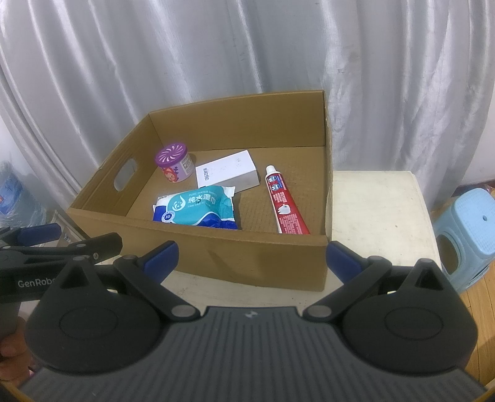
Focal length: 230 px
Seen from the camera, of the small tube and the white box at (236,169) the further one is the white box.
The real width of the purple-lidded jar is roughly 0.061 metres.
